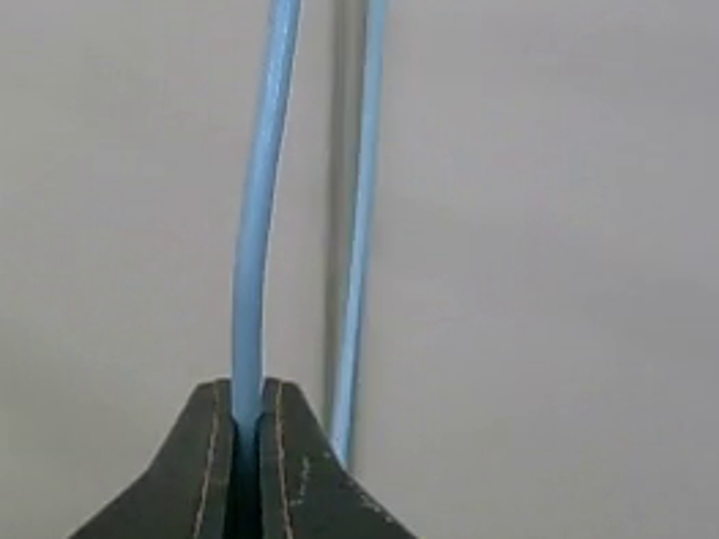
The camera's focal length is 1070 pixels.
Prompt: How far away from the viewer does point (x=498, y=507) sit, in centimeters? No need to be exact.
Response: 90 centimeters

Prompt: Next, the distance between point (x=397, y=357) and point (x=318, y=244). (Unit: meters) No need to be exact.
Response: 0.12 meters

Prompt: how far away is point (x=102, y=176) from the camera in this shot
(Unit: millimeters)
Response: 797 millimeters

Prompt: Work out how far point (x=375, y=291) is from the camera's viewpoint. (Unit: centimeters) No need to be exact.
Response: 98 centimeters

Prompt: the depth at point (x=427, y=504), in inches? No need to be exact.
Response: 38 inches

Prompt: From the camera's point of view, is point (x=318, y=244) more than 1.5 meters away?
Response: No

